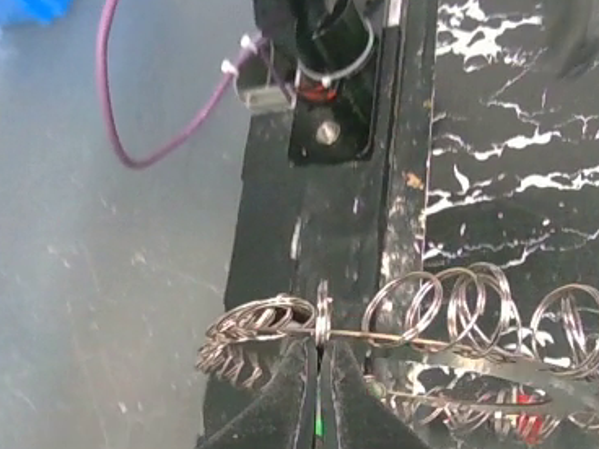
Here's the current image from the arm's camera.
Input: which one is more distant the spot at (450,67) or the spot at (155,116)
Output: spot at (155,116)
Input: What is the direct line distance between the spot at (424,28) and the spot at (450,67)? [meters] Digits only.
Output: 0.050
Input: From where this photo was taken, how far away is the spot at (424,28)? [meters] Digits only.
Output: 0.522
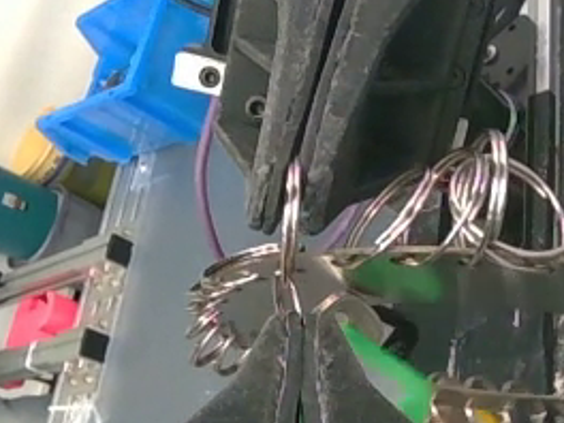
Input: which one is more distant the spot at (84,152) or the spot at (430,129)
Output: spot at (84,152)
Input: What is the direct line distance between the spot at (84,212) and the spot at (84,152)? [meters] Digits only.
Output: 1.413
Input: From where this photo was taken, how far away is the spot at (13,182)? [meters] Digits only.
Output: 2.261
